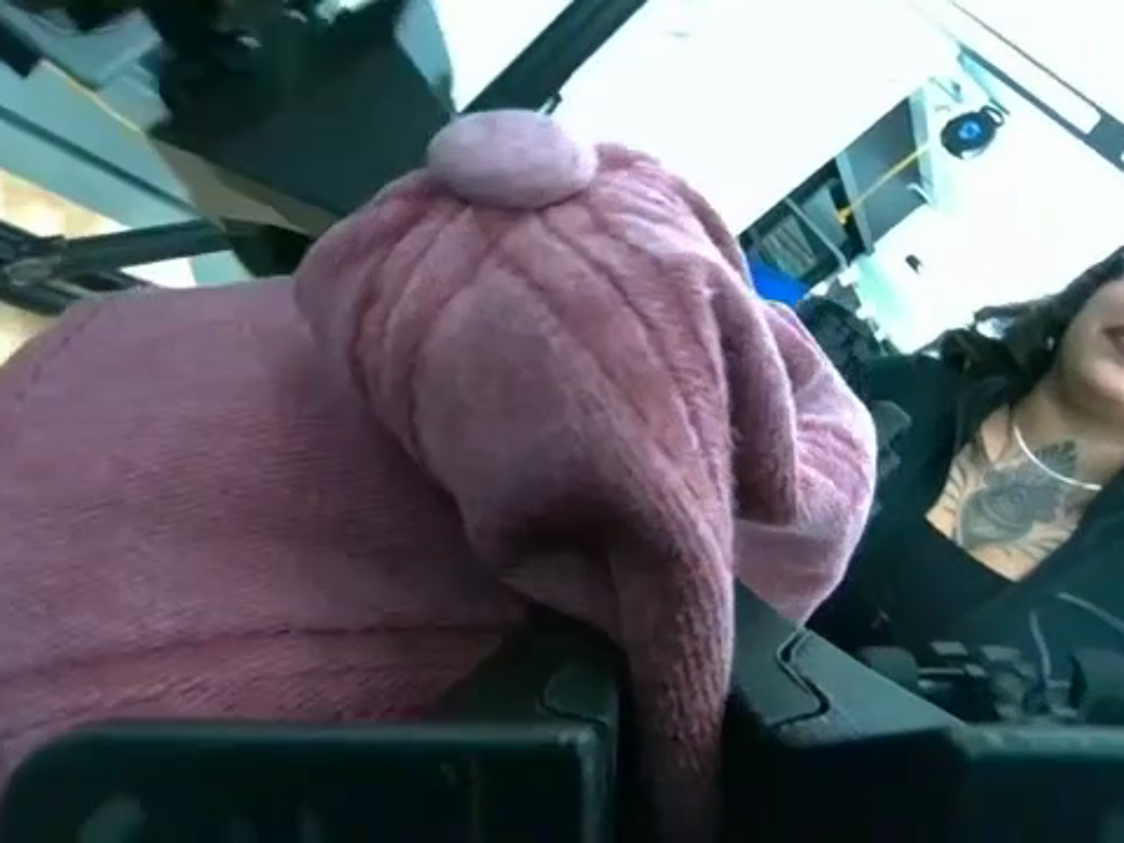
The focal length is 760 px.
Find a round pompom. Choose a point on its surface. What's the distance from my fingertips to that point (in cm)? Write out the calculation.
Where the fingertips would meet: pixel (611, 561), depth ≈ 11.0 cm
Round pompom: pixel (511, 162), depth ≈ 8.5 cm
Forward = object depth − fingertip depth = 8.5 − 11.0 = -2.5 cm
Right of the fingertips ≈ -1.3 cm
Down from the fingertips ≈ -4.9 cm
Total distance = √(forward² + right² + down²) = √((-2.5)² + (-1.3)² + (-4.9)²) = 5.7 cm
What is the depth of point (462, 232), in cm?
8.6
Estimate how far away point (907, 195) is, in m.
3.93
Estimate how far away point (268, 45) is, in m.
0.14
